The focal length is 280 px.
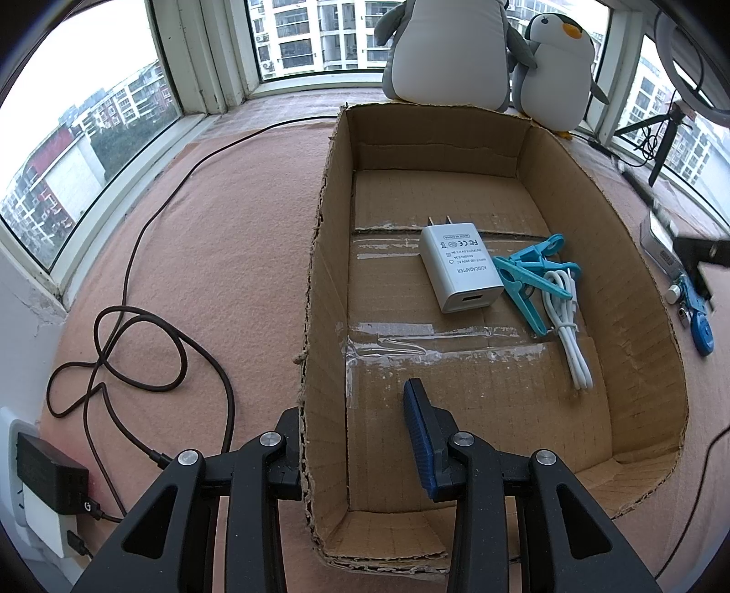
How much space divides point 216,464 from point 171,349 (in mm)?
119

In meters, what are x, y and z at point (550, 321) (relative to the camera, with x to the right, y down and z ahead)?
(0.112, 0.006, 0.144)

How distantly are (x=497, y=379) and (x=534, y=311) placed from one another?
0.047m

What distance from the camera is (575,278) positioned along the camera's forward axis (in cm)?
15.1

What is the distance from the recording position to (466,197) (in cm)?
19.8

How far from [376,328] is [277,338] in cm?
5.6

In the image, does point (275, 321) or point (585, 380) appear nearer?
point (585, 380)

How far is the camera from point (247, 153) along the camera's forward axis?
0.263 meters

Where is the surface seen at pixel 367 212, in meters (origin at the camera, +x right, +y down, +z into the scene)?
(0.001, -0.069, 0.189)

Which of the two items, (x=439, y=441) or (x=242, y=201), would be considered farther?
(x=242, y=201)

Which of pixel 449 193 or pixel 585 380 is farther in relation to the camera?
pixel 449 193

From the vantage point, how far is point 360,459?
0.379 feet

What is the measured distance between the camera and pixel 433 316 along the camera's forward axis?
151mm

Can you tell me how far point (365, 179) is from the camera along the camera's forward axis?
20.9 centimetres

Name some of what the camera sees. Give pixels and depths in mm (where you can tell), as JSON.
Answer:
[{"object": "white charger", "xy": [459, 272], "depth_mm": 138}, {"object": "blue clips", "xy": [529, 274], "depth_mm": 139}, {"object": "cardboard box", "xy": [639, 274]}]

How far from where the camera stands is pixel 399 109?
0.174 metres

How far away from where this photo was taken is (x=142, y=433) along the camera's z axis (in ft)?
0.403

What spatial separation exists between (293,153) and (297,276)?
6.45 inches
